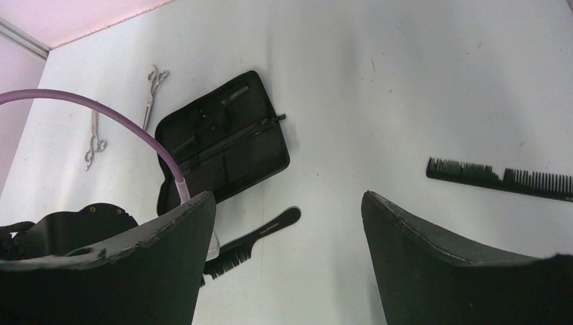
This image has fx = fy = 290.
end effector to the black comb @ [546, 185] axial: 100 mm.
the black pouch @ [221, 138] horizontal offset from tool tip: Left by 111 mm.
the black comb @ [546, 185] offset left or right of the jaws: Right by 282 mm.
remaining gripper advance to the black pouch @ [221, 138]: 257 mm.
